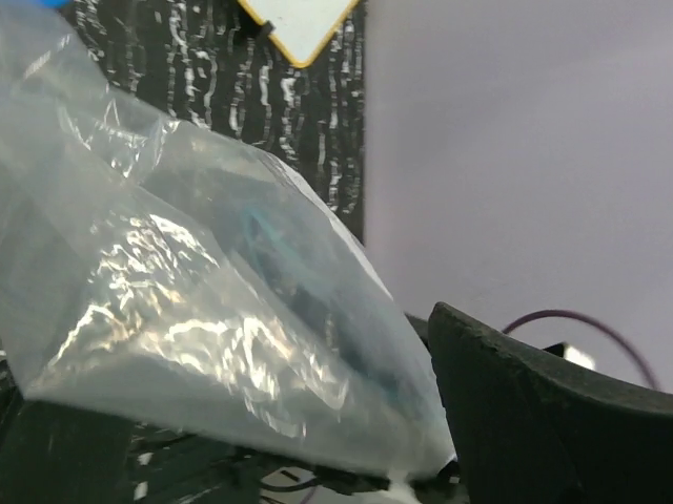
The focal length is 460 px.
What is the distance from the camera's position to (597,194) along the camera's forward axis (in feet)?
2.285

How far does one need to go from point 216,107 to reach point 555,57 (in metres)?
0.548

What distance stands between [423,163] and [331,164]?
190mm

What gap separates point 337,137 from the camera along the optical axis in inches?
29.28

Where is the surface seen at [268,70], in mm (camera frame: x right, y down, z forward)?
(-89, -237, 589)

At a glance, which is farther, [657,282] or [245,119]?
[657,282]

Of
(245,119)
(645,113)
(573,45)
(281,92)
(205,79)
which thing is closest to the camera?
(205,79)

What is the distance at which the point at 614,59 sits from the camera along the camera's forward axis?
69.9 centimetres

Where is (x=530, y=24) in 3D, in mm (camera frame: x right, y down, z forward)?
(310, -366, 758)

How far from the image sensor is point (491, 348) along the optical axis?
0.339ft

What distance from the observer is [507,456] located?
0.312 ft

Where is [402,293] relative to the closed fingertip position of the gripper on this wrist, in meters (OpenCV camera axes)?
(0.131, 0.054, 0.681)

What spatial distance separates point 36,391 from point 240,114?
0.504 m

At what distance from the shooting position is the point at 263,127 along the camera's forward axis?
22.75 inches

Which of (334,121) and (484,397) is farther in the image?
(334,121)

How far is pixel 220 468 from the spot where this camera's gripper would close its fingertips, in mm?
435

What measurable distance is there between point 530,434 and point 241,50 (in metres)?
0.557

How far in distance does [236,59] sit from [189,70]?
81 mm

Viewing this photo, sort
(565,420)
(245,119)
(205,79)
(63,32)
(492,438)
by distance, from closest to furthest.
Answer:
(565,420) < (492,438) < (63,32) < (205,79) < (245,119)

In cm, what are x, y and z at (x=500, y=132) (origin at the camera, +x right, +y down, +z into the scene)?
(26.5, -19.5, 76.9)

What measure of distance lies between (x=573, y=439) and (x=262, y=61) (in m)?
0.589

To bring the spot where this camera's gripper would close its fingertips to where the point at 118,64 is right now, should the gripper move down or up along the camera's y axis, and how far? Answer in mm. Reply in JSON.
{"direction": "up", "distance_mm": 191}

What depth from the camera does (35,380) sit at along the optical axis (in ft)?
0.260

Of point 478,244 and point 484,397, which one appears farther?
point 478,244

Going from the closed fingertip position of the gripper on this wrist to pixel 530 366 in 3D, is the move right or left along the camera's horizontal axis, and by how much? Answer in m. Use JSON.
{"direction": "right", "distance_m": 0.053}

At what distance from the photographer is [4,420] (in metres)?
0.069

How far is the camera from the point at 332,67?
737 mm
